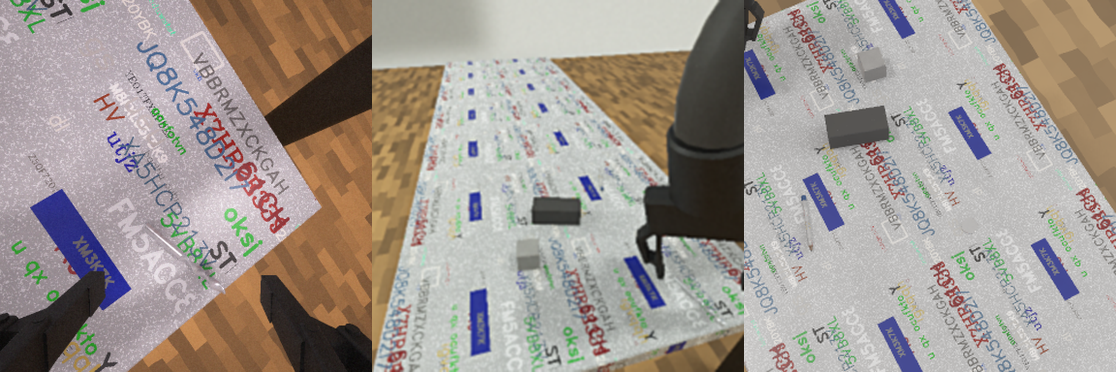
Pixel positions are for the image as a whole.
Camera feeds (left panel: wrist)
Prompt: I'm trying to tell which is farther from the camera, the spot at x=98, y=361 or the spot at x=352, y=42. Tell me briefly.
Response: The spot at x=352, y=42 is deeper.

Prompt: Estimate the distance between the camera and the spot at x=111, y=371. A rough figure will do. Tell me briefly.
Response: I'd estimate 166 millimeters.

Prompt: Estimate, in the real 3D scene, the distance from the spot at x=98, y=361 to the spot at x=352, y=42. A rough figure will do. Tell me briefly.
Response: I get 1632 millimeters.

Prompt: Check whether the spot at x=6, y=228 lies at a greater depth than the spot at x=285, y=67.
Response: No

